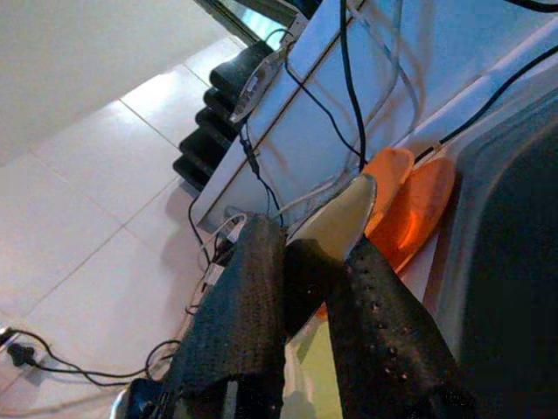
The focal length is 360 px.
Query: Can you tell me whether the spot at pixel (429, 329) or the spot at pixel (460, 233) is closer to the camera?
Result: the spot at pixel (429, 329)
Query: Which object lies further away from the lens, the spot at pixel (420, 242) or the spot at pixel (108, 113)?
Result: the spot at pixel (108, 113)
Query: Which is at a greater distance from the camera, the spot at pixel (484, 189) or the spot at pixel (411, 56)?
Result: the spot at pixel (411, 56)
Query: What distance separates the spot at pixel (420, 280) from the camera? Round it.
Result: approx. 30 centimeters
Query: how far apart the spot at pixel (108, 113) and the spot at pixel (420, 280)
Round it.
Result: approx. 91 centimeters
